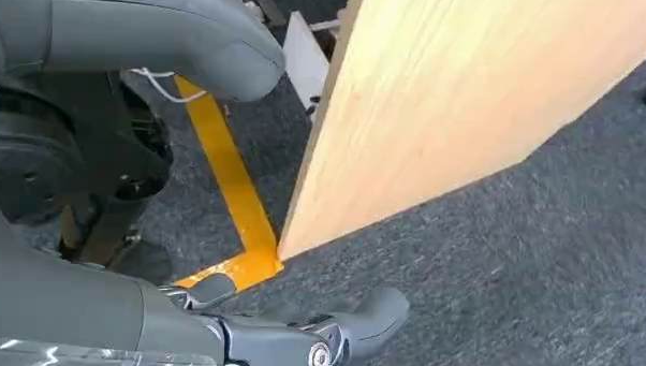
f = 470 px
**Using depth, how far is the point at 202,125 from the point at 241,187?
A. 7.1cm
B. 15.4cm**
B

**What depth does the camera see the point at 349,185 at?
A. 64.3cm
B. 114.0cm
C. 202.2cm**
A

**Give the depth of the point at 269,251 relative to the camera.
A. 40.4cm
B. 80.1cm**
B

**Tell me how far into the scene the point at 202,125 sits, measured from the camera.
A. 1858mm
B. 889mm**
B

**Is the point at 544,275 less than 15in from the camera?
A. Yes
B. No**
B

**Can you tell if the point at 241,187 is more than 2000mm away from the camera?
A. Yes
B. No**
B

